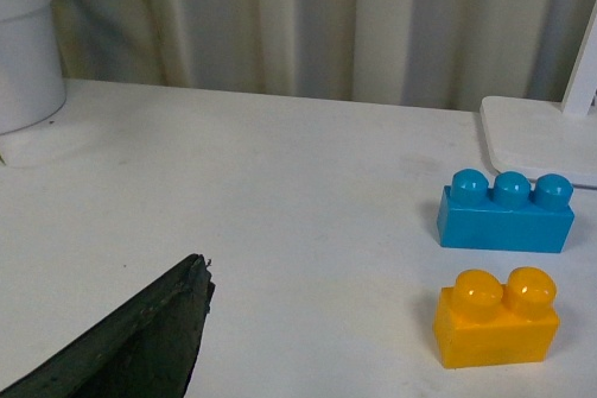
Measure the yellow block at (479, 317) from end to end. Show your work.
Actual size ≈ 7.1 cm
Endpoints: (434, 321), (555, 312)
Size in pixels = √((555 − 434)² + (321 − 312)²) = 121 px
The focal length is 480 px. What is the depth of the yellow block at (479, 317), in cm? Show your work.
Distance = focal length × actual size / size in pixels = 480 × 7.1 / 121 = 28.2 cm
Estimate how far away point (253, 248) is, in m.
0.366
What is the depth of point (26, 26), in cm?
44.2
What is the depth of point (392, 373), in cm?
27.9
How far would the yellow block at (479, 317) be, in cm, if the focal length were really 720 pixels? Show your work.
Distance = focal length × actual size / size in pixels = 720 × 7.1 / 121 = 42.2 cm
